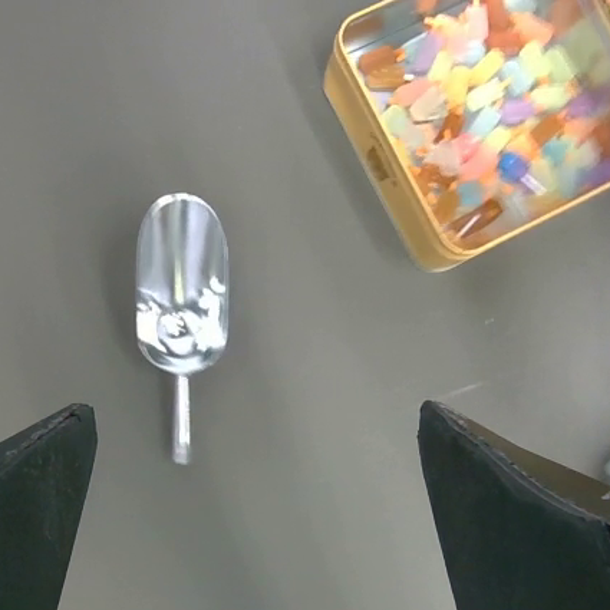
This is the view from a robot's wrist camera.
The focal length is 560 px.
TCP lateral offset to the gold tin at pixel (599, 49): 250 mm right
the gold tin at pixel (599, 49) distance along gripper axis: 348 mm
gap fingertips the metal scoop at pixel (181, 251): 231 mm
